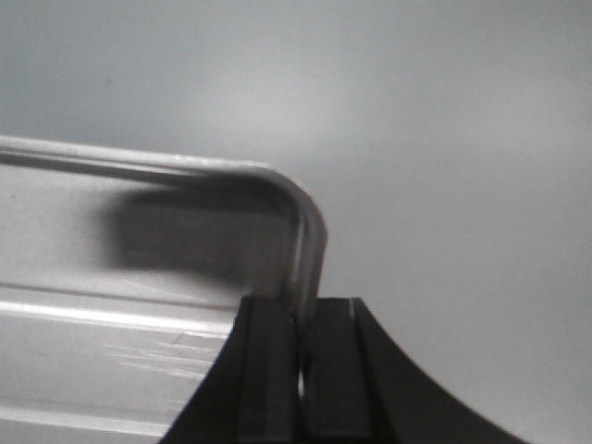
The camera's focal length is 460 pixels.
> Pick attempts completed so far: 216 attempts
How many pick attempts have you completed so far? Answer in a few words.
216 attempts
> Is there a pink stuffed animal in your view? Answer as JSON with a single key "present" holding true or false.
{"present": false}
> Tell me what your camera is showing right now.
A blurry close-up of the rounded corner of a silvery metal tray or pan on a plain grey surface, with a dark gripper reaching in from the bottom.
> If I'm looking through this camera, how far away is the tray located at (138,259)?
14.1 centimetres.
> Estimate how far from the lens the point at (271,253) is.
13.4 centimetres.
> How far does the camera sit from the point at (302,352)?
10.3 centimetres.
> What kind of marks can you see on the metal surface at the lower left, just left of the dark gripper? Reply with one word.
Scratches
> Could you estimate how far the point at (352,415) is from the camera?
8.1 centimetres.
